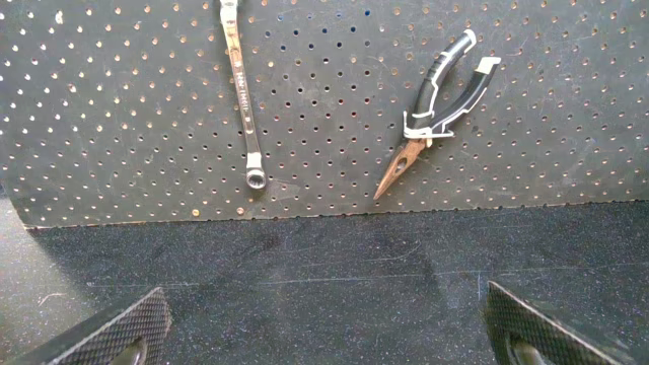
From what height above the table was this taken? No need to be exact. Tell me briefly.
The camera is 23 cm above the table.
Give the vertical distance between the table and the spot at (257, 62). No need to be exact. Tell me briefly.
The spot at (257, 62) is 17 cm above the table.
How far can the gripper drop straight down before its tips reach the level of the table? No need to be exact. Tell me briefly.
To bring its tips level with the table, the hand must descend 15 cm.
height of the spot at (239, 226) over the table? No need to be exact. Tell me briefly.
Measured up from the table, the spot at (239, 226) is at 0 cm.
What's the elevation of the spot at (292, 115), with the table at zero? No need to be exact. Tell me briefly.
The spot at (292, 115) is 12 cm above the table.
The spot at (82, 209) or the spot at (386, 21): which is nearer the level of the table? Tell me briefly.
The one that's lower is the spot at (82, 209).
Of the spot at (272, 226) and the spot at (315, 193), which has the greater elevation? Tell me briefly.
The one that's higher is the spot at (315, 193).
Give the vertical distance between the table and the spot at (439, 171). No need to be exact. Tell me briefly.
Relative to the table, the height of the spot at (439, 171) is 5 cm.
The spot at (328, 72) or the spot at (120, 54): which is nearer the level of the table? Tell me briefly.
The one that's lower is the spot at (328, 72).
